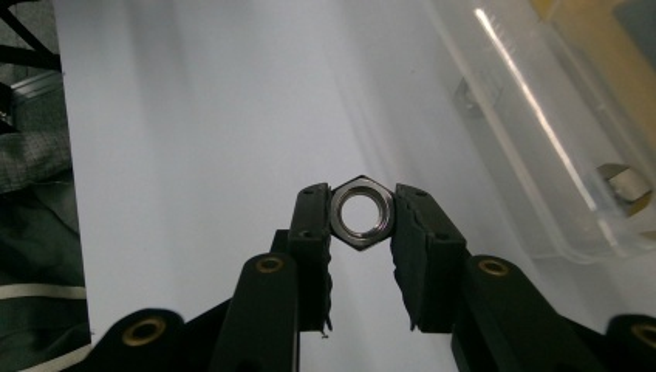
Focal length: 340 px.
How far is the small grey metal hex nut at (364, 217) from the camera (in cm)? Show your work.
True size ≈ 1.8 cm
Opposite edges: (347, 182), (377, 242)
Apparent size = √((377 - 347)² + (242 - 182)²) = 67 px
Depth = focal length · true size / apparent size = 340 · 1.8 / 67 = 9.1 cm
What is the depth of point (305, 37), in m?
0.238
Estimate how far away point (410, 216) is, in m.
0.083
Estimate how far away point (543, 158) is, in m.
0.188
